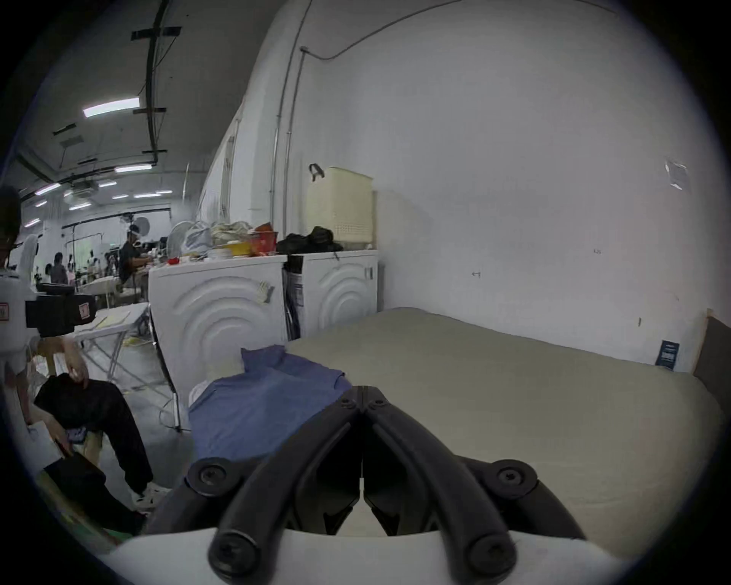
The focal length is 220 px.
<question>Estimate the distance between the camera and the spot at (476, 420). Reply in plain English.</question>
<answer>0.402 m.</answer>
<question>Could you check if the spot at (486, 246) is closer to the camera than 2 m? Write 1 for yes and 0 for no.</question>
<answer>1</answer>
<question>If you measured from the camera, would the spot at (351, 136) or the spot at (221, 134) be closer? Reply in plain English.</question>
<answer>The spot at (351, 136) is closer to the camera.</answer>
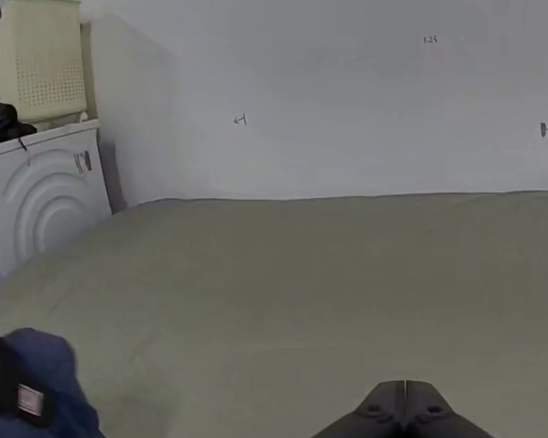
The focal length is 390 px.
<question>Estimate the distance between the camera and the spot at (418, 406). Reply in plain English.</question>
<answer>0.087 m.</answer>
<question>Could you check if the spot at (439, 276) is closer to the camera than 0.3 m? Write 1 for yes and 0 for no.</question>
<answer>0</answer>
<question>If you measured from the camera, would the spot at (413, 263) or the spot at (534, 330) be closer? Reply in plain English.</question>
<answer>The spot at (534, 330) is closer to the camera.</answer>
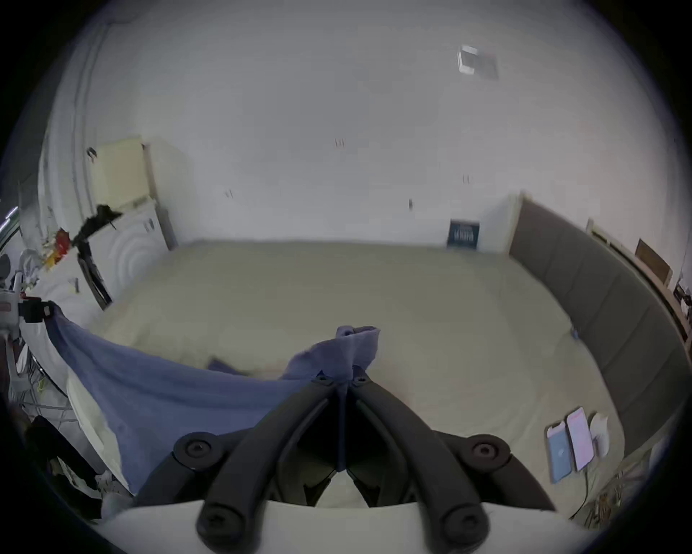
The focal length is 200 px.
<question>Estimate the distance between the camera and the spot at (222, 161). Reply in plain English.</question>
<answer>0.895 m.</answer>
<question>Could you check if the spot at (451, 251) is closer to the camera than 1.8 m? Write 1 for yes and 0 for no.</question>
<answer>1</answer>
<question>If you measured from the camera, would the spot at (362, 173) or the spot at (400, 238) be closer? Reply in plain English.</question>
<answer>The spot at (362, 173) is closer to the camera.</answer>
